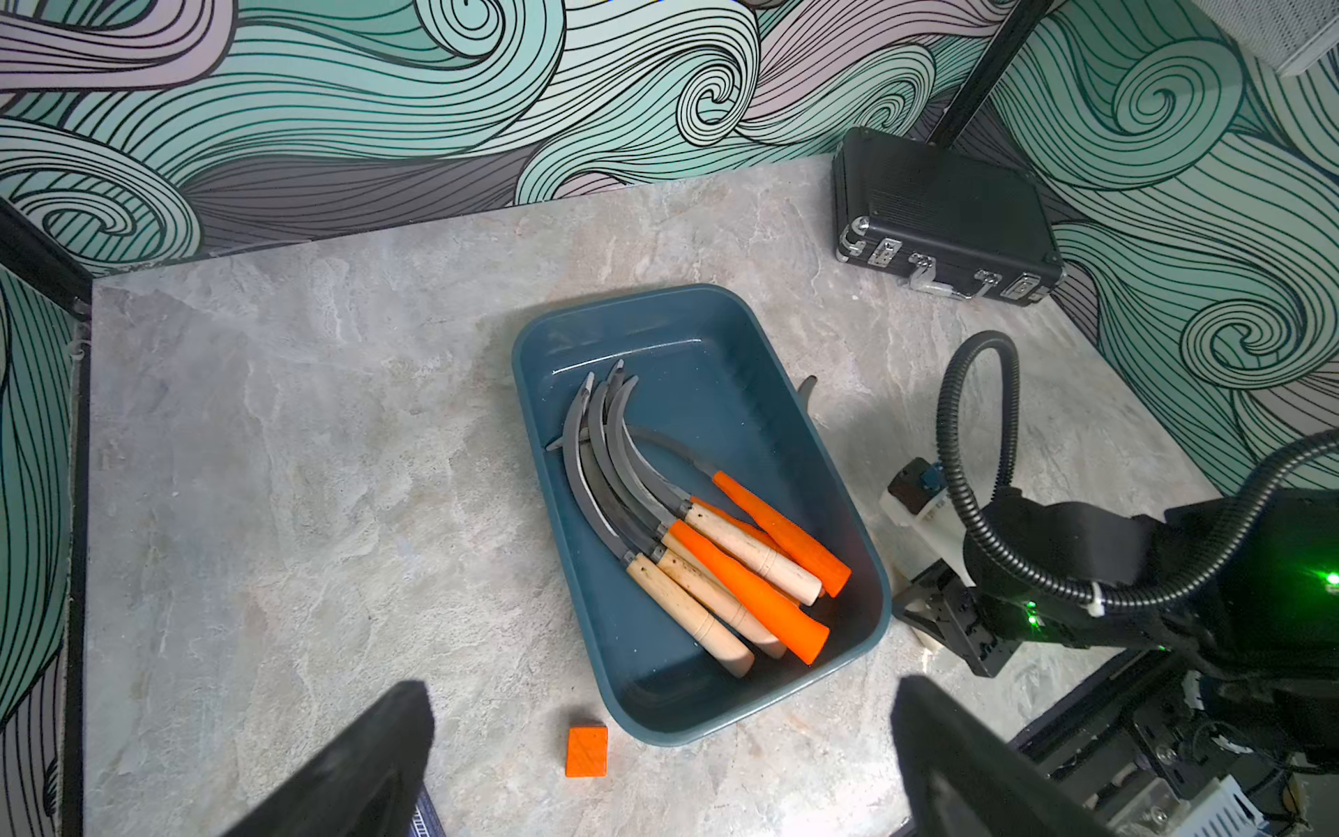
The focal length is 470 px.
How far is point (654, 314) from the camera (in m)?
0.491
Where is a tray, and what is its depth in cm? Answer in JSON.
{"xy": [690, 341], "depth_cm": 52.9}
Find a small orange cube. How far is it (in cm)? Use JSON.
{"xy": [588, 739], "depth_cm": 34.3}
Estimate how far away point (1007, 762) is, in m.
0.070
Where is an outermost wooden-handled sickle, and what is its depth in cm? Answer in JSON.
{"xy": [681, 605], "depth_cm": 40.8}
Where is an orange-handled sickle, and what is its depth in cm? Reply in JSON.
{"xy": [797, 542], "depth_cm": 42.9}
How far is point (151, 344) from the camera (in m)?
0.439
